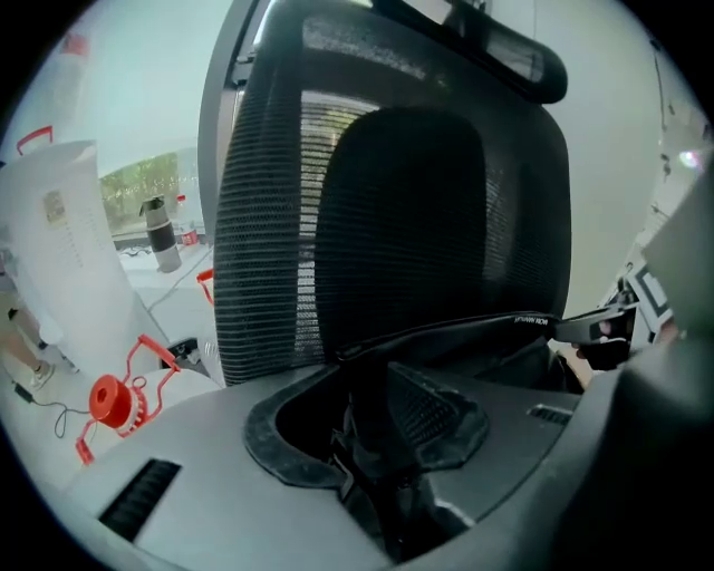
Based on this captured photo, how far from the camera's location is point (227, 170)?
6.2cm

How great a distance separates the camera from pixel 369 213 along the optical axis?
0.093 metres

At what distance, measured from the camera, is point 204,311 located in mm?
315

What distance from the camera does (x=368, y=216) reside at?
3.68 inches

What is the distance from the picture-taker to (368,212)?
0.093 m

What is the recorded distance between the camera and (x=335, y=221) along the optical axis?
88 mm

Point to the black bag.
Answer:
[389, 475]

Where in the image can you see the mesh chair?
(269, 223)
